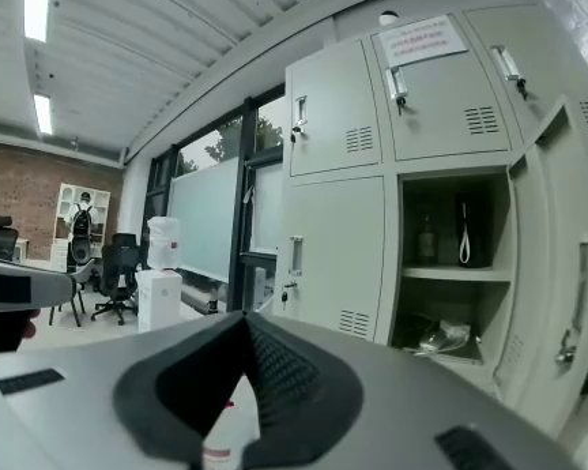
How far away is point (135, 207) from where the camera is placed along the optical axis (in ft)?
10.024

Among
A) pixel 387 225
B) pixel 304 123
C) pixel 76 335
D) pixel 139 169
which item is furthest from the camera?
pixel 139 169

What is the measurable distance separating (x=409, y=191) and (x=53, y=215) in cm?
518.2

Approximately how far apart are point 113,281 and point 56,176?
301.2 cm

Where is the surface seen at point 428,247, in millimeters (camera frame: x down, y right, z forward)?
(49, 468, 691)

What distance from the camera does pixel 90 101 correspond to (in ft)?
5.216

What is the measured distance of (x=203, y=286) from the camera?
7.104 feet

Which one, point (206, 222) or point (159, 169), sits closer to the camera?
point (206, 222)

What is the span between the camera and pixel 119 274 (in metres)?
1.915

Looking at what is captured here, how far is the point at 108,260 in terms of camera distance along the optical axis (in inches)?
70.80

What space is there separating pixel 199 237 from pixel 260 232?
954mm

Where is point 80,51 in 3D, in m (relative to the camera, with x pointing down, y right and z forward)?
(-1.804, -1.981, 0.838)

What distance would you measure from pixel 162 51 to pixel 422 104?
2238mm

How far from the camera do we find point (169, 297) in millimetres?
1503

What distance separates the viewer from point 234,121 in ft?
6.447

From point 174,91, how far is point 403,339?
296.2cm

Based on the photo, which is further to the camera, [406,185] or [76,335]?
[76,335]

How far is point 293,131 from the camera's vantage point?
60.6cm

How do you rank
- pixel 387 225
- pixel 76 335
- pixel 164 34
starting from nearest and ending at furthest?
pixel 387 225 < pixel 164 34 < pixel 76 335

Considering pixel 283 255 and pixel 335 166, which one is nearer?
pixel 335 166

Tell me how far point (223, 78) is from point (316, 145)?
5.388 feet

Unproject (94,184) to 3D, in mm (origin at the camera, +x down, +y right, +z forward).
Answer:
(-991, -4134, 2964)

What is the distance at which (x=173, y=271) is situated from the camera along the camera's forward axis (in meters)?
1.574
